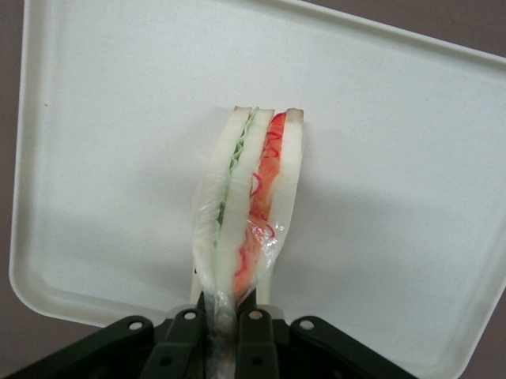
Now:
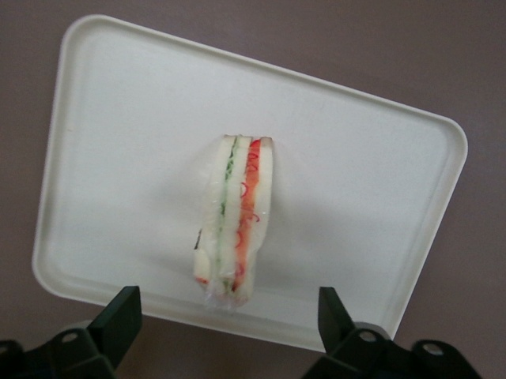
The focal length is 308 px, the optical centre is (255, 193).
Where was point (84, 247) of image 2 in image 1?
[73, 254]
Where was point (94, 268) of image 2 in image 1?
[86, 279]
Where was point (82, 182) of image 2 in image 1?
[66, 173]
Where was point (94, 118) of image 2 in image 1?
[76, 87]
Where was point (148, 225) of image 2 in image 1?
[151, 226]
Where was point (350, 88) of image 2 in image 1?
[420, 37]
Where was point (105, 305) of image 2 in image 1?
[102, 326]
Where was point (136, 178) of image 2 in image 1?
[133, 167]
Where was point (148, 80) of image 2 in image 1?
[144, 33]
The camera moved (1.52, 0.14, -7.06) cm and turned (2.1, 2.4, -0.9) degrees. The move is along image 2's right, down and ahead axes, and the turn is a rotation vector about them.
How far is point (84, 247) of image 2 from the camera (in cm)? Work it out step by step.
In image 1: (73, 254)
Lens distortion: small
With the camera's turn undone = (73, 254) rotated by (-2.1, -2.4, 0.9) degrees = (53, 265)
Disparity in x = 53 - 84 = -31 px
Pixels from centre = 53 - 255 = -202 px
Depth = (focal length * move right - pixels from centre * move ahead) / disparity = (308 * 1.52 - (-202) * (-7.06)) / (-31) = (468.16 - 1426.12) / (-31) = -957.96 / (-31) = 30.9 cm
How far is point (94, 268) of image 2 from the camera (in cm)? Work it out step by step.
In image 1: (86, 279)
Lens distortion: small
With the camera's turn undone = (86, 279) rotated by (-2.1, -2.4, 0.9) degrees = (65, 291)
Disparity in x = 65 - 94 = -29 px
Pixels from centre = 65 - 255 = -190 px
Depth = (focal length * move right - pixels from centre * move ahead) / disparity = (308 * 1.52 - (-190) * (-7.06)) / (-29) = (468.16 - 1341.4) / (-29) = -873.24 / (-29) = 30.1 cm
